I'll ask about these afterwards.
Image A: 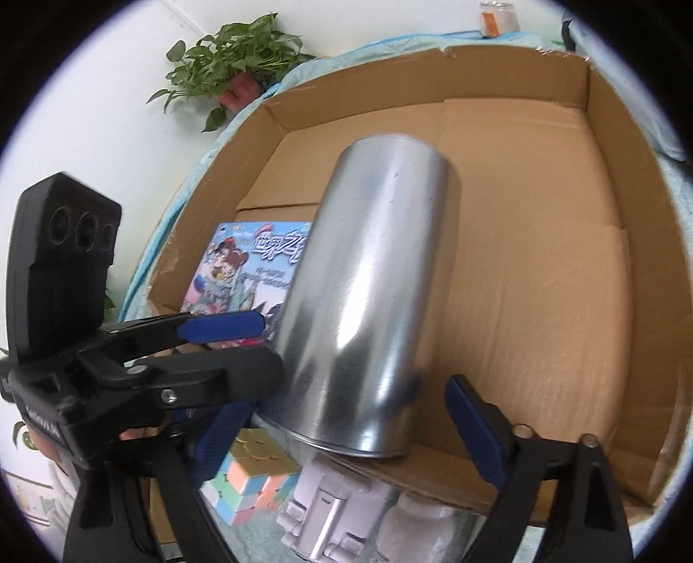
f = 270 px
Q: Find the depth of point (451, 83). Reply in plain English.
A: By my estimate, point (451, 83) is 23.5 centimeters from the camera.
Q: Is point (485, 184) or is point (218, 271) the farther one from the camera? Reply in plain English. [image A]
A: Between point (485, 184) and point (218, 271), the object deeper in the scene is point (218, 271).
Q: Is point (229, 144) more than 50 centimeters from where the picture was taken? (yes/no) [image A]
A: no
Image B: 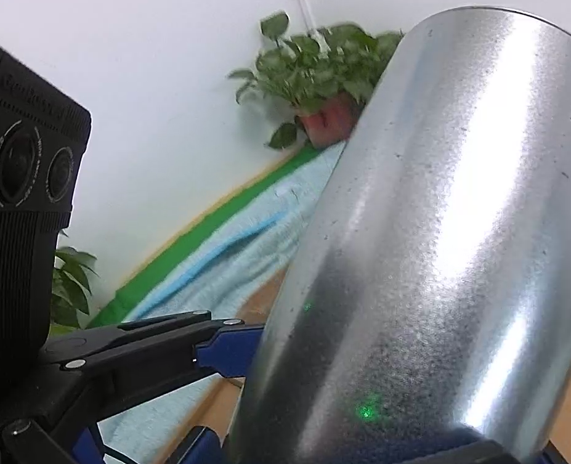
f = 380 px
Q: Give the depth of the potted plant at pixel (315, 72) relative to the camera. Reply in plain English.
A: The camera sees the potted plant at pixel (315, 72) at a depth of 82.5 centimeters.
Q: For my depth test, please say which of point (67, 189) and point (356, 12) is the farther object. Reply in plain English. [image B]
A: Of point (67, 189) and point (356, 12), the one with the larger depth is point (356, 12).
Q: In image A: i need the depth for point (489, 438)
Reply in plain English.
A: The distance from the camera to point (489, 438) is 6.9 centimeters.
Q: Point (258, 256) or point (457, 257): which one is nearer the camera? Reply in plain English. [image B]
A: Comparing point (258, 256) and point (457, 257), the smaller distance from the camera belongs to point (457, 257).
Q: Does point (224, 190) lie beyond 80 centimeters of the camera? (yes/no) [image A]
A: no
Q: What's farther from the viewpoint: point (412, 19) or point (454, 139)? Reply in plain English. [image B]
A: Comparing point (412, 19) with point (454, 139), the object at greater depth is point (412, 19).
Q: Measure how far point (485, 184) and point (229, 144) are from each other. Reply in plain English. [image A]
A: The distance of point (485, 184) from point (229, 144) is about 33.6 centimeters.
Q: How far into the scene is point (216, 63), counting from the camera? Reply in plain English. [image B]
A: The distance from the camera to point (216, 63) is 88.6 centimeters.
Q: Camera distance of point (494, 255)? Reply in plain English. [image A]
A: The image puts point (494, 255) at a depth of 16.8 centimeters.
